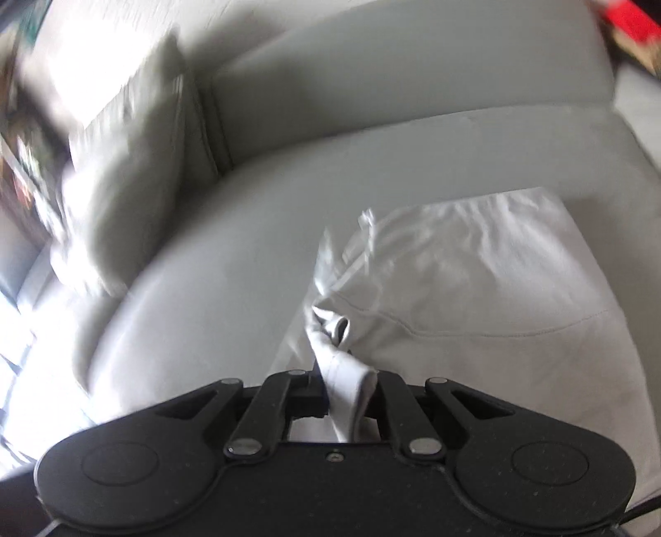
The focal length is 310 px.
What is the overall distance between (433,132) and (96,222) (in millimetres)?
667

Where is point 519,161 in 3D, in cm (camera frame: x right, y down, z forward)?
(20.7, -14.5, 28.9)

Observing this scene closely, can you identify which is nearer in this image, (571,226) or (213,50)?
(571,226)

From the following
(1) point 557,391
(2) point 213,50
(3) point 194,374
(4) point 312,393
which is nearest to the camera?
(4) point 312,393

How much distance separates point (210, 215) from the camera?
516 mm

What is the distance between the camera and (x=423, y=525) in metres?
0.036

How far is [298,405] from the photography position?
91 mm

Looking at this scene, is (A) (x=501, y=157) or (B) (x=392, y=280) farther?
(A) (x=501, y=157)

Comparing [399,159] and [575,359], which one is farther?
[399,159]

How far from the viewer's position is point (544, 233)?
0.191 m

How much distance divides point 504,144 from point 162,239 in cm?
63.3

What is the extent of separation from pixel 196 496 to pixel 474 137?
1.460 ft

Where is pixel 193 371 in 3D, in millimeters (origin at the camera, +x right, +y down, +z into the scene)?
(-146, 84, 271)

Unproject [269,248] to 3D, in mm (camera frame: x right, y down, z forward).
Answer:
(-84, -46, 357)

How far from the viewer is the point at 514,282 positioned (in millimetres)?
180

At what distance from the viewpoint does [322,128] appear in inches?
21.61

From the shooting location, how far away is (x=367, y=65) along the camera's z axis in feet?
1.476

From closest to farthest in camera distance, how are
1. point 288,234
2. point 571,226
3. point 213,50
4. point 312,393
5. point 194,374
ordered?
1. point 312,393
2. point 571,226
3. point 194,374
4. point 288,234
5. point 213,50

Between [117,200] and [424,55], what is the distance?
25.23 inches

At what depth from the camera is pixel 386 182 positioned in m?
0.354

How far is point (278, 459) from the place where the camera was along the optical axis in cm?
5.3

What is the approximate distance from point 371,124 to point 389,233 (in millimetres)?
362

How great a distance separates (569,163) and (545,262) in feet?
0.611
